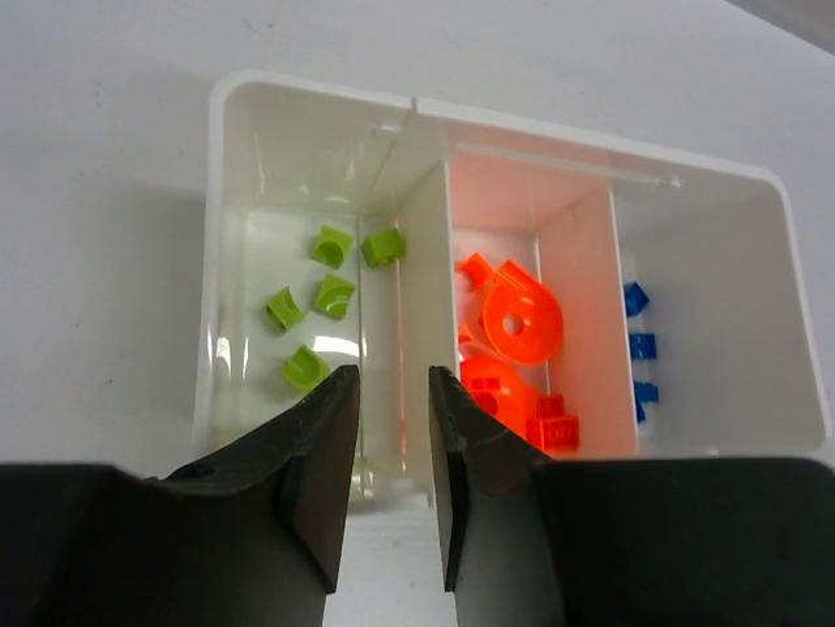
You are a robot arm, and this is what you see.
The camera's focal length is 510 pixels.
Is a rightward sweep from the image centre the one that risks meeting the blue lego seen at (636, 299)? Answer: Yes.
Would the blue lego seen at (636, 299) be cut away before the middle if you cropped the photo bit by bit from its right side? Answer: Yes.
